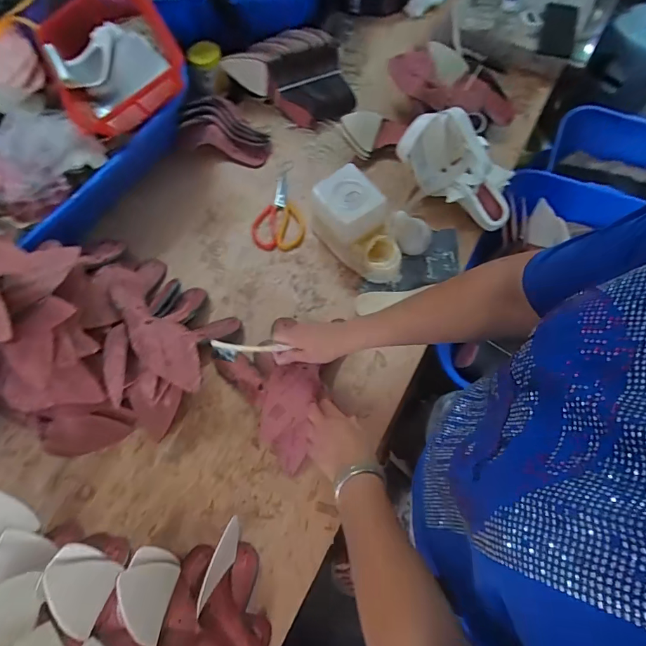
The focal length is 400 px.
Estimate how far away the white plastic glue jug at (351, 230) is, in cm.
77.3
